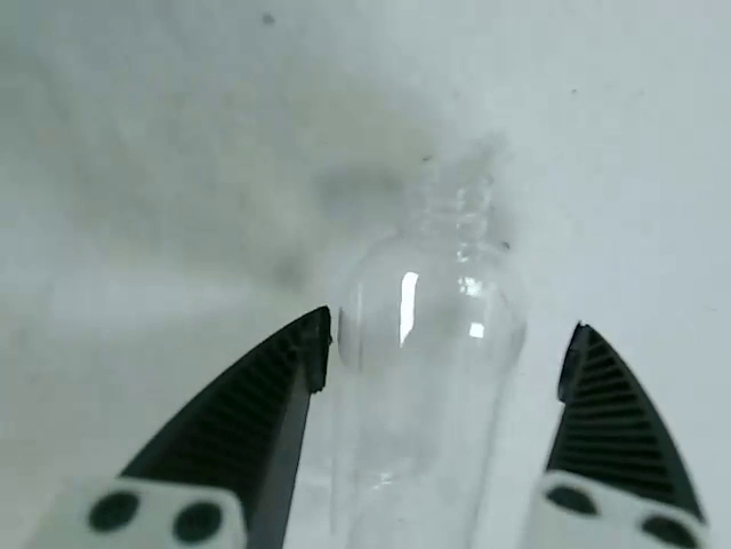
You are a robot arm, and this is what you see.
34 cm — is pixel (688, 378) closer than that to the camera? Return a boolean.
True
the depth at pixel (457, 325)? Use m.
0.14 m
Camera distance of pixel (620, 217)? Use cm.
14 cm
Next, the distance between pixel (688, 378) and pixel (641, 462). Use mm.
105 mm
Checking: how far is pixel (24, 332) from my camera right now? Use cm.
12 cm
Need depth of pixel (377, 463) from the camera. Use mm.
156 mm
